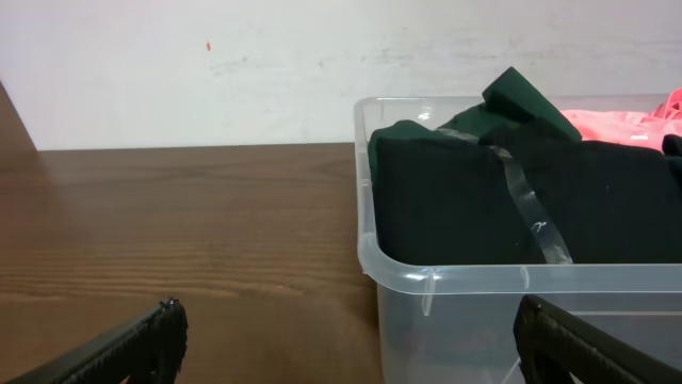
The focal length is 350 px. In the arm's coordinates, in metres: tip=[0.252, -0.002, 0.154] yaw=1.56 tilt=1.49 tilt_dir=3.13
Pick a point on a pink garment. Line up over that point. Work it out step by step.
Pink garment: at (631, 128)
Where the gripper would land: below the picture
Error right in the picture ~ 0.272 m
Error up in the picture ~ 0.246 m
Picture right, in the arm's axes = (cos(yaw), sin(yaw)) = (cos(1.56), sin(1.56)) = (0.011, 1.000)
Picture up, in the arm's axes = (-sin(yaw), cos(yaw)) = (-1.000, 0.011)
Move = error right * picture right + error up * picture up = 0.272 * (0.011, 1.000) + 0.246 * (-1.000, 0.011) = (-0.243, 0.275) m
New position = tip + move = (0.252, -0.002) + (-0.243, 0.275) = (0.009, 0.273) m
Distance to move = sqrt((-0.243)**2 + 0.275**2) = 0.367 m
Lined up already (within 0.02 m)? 0.367 >= 0.02, so no
